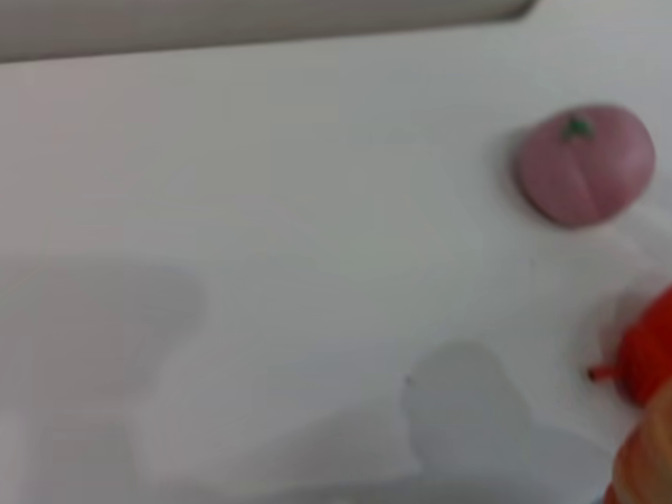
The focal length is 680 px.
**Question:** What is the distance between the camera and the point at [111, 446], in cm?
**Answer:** About 22.3cm

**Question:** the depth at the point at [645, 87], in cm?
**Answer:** About 44.8cm

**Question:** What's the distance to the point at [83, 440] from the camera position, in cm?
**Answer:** About 22.0cm

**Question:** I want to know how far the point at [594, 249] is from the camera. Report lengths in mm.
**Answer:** About 358mm

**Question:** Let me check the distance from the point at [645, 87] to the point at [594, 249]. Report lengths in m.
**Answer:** About 0.154m

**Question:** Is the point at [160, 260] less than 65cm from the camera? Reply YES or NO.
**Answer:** YES

